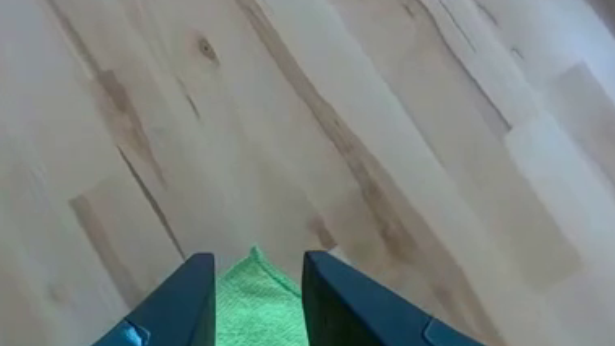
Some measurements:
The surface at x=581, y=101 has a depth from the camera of 399 mm.
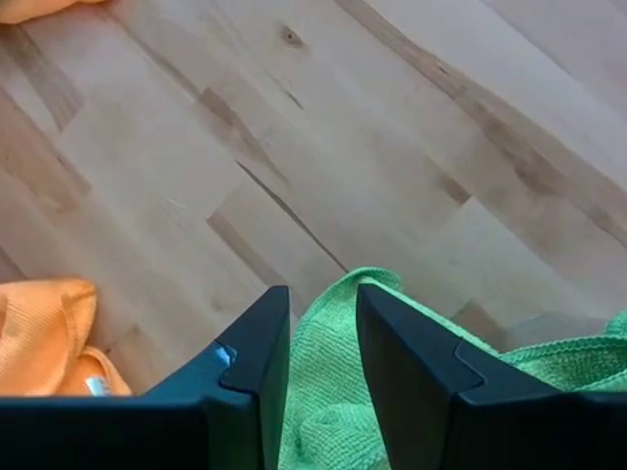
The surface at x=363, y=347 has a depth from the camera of 101 mm.
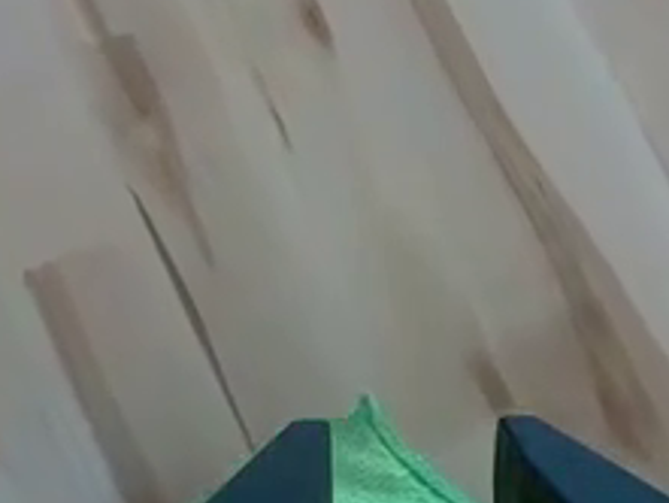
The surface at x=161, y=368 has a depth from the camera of 325 mm.
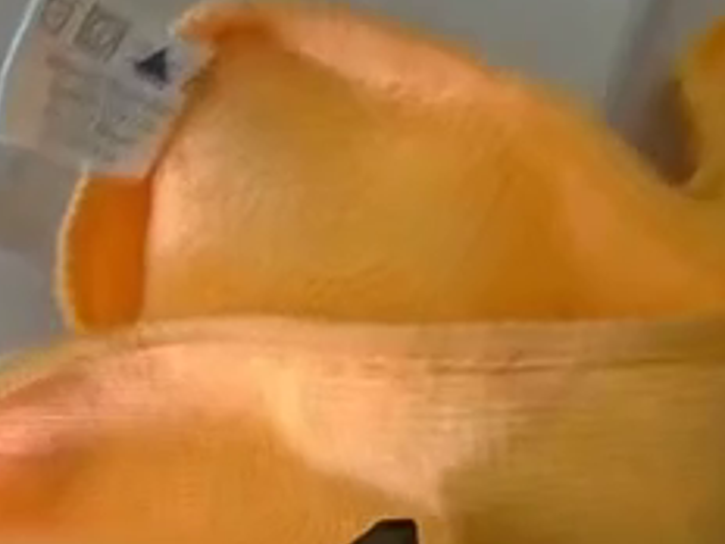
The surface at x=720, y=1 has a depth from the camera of 159 mm.
